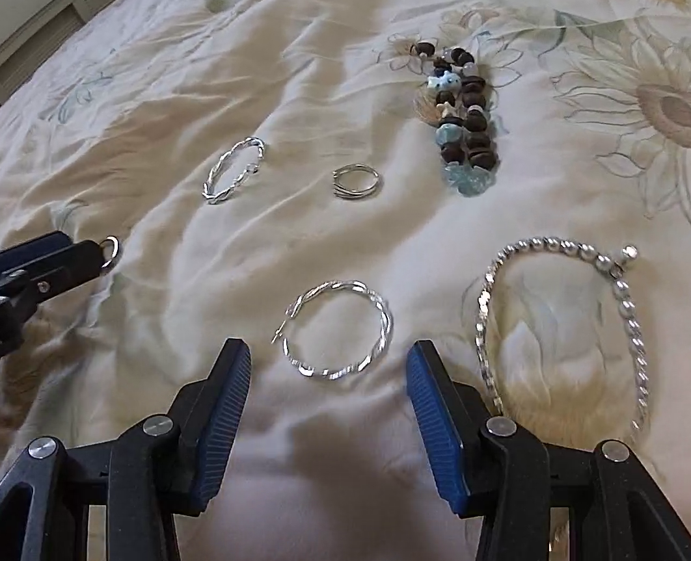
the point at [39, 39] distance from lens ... 918 mm
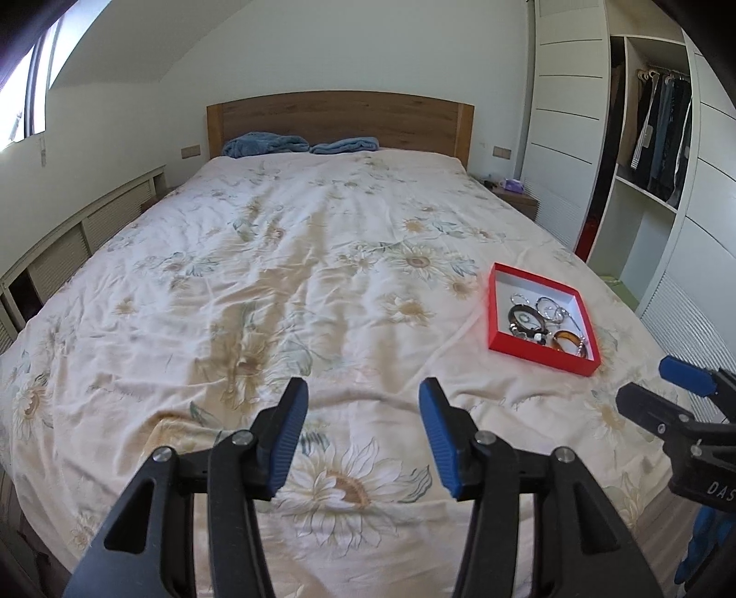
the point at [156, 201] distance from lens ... 1483 mm
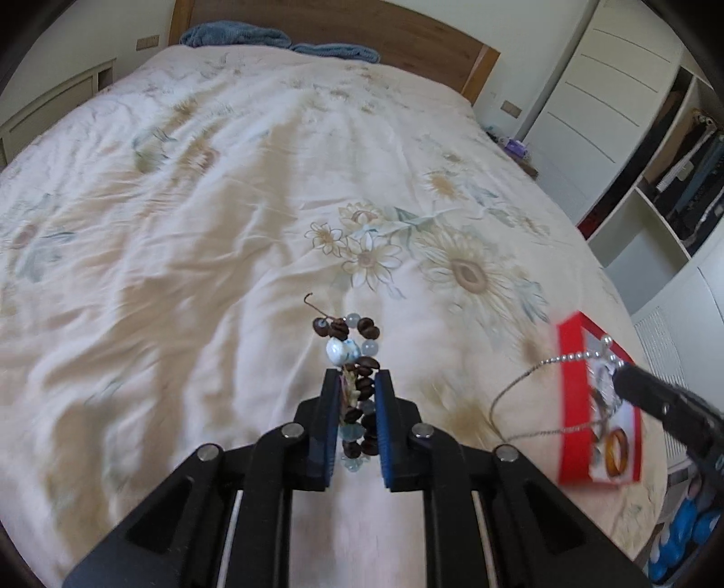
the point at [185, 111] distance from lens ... 347 mm
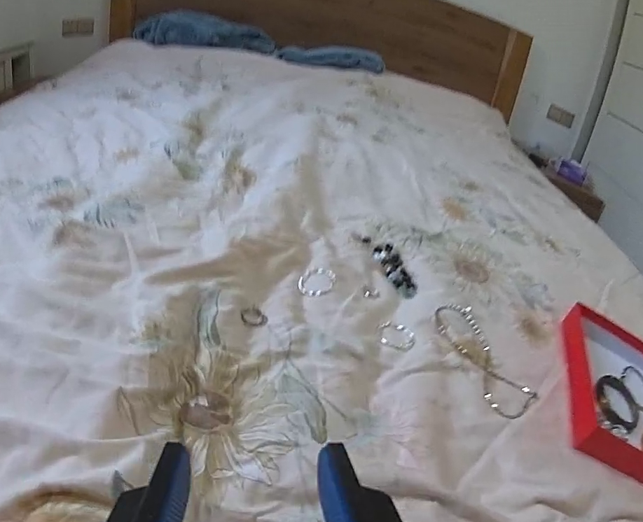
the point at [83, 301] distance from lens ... 326 mm
